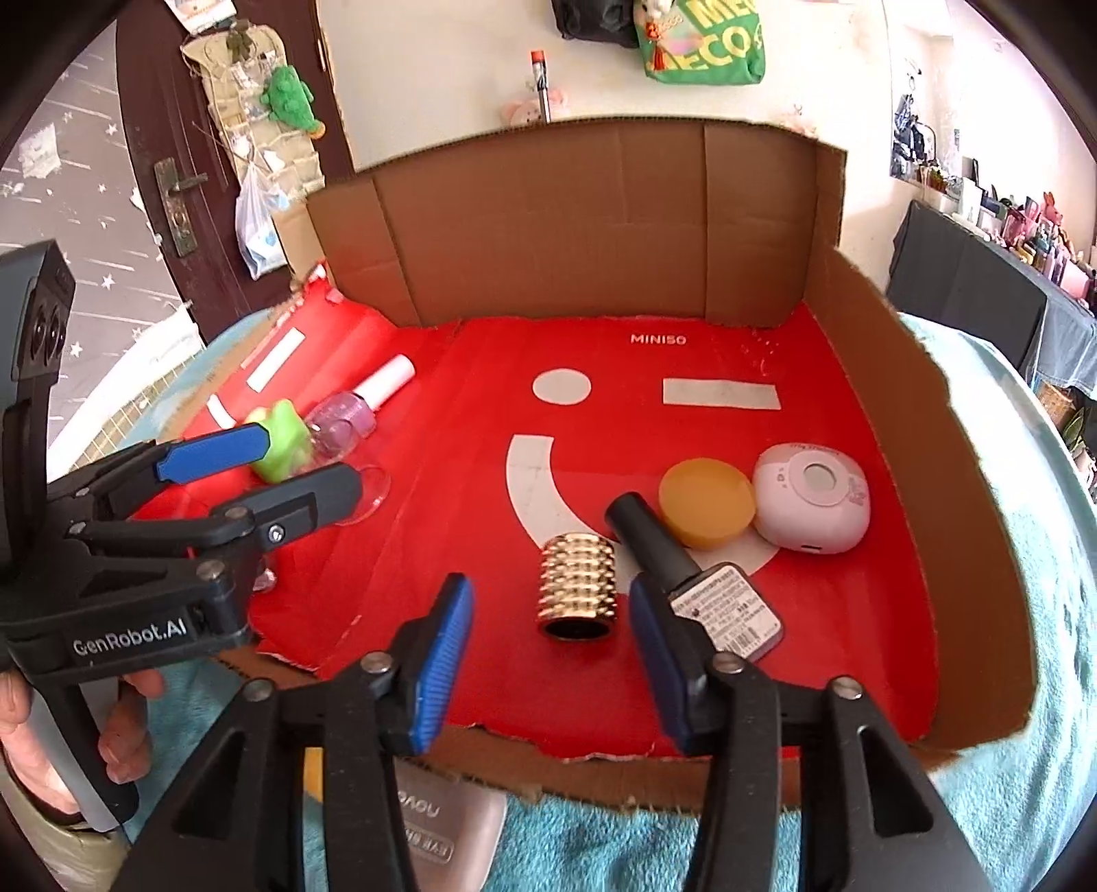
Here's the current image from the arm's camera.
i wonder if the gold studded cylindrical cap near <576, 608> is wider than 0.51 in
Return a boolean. true
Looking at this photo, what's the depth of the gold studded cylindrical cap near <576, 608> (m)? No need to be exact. 0.12 m from the camera.
